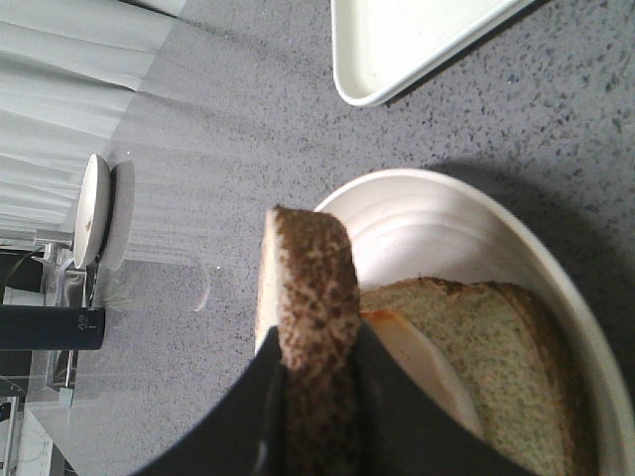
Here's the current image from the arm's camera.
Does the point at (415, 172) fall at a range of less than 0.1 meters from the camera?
No.
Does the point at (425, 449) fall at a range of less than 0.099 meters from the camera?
Yes.
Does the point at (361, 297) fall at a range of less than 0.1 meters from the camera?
No.
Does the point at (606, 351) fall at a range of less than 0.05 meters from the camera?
No.
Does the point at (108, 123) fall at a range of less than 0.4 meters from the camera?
No.
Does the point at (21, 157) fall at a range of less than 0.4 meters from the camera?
No.
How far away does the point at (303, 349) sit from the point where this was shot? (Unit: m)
0.092 meters.
